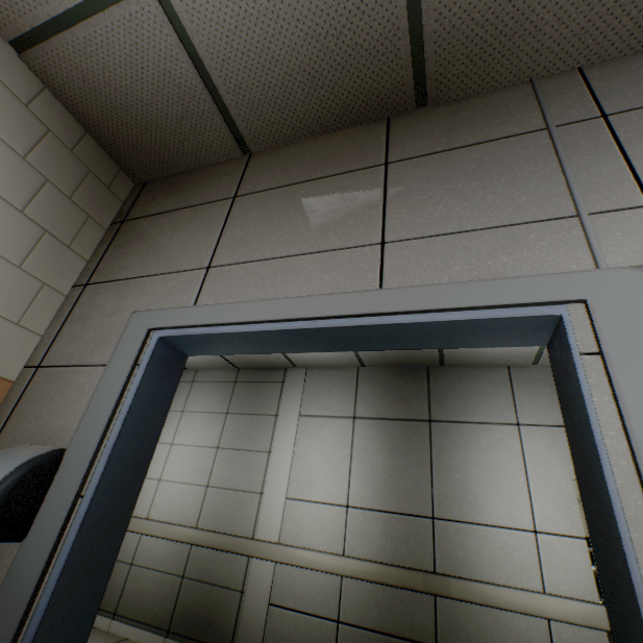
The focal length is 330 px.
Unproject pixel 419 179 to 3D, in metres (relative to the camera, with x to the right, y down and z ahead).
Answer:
(0.41, -0.60, 1.41)

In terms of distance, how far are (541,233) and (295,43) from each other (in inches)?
52.5

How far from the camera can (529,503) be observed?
3246 mm

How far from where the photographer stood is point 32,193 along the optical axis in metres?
1.72

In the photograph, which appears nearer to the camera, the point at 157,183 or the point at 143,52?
the point at 143,52

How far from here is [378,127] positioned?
1.70 meters

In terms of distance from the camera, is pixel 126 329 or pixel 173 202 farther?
pixel 173 202

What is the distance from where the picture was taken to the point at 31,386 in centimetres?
154

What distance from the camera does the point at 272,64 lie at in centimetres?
158

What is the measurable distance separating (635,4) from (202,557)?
18.0 feet

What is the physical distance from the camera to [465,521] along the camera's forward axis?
334cm

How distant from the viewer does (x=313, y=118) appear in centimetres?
177

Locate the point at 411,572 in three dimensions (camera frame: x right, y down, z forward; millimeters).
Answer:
(875, 2447, 3230)

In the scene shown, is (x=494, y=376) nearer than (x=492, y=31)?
No

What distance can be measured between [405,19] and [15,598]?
247 centimetres

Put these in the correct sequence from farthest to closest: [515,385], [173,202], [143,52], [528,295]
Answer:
[515,385] → [173,202] → [143,52] → [528,295]

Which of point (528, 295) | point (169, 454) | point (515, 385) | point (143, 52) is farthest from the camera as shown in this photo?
point (169, 454)

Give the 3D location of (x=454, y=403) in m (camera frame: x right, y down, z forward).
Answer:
(1.58, 0.98, 3.95)

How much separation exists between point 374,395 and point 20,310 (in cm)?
359

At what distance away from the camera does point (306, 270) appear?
1346mm

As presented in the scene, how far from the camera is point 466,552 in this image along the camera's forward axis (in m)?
3.21

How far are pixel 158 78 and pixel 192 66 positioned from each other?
8.2 inches

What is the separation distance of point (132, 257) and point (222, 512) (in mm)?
3609
